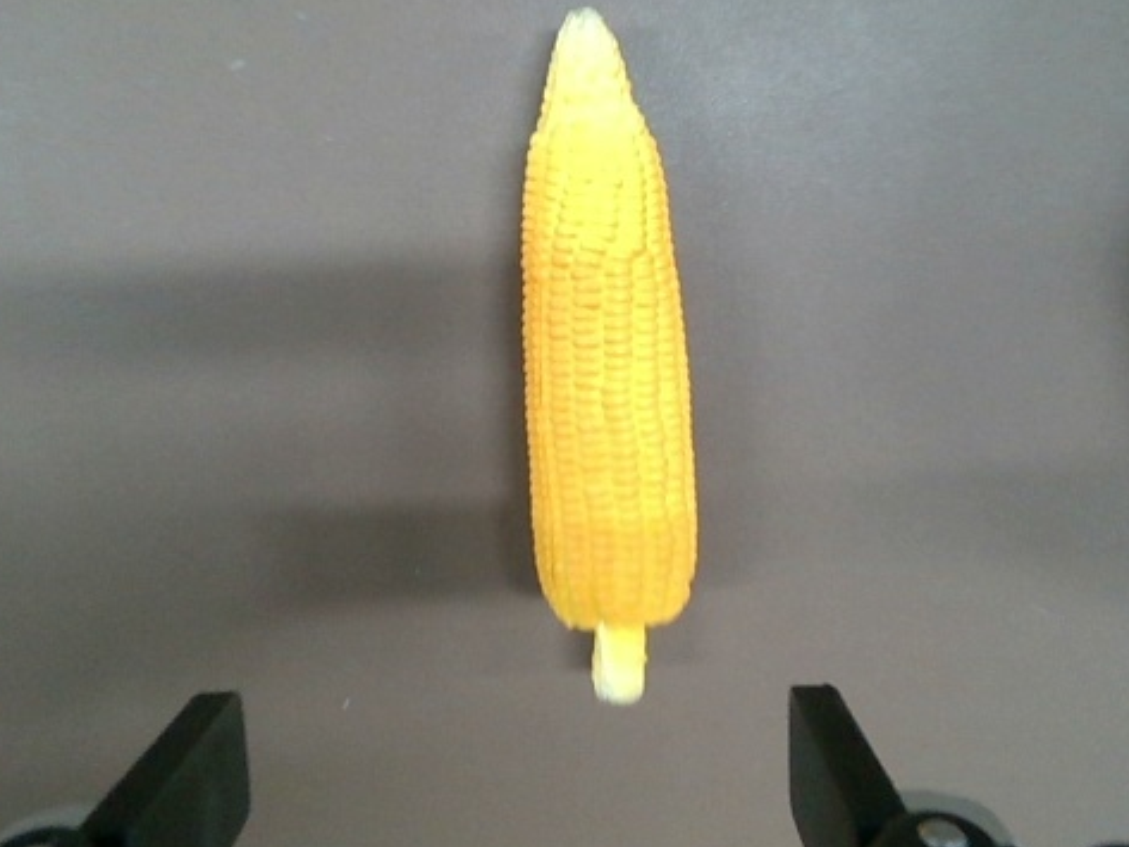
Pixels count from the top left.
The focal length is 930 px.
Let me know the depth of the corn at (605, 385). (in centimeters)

Looks like 26.1 cm.

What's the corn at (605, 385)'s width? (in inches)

The corn at (605, 385): about 1.9 in.

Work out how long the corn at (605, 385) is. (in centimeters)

21.0 cm, roughly.

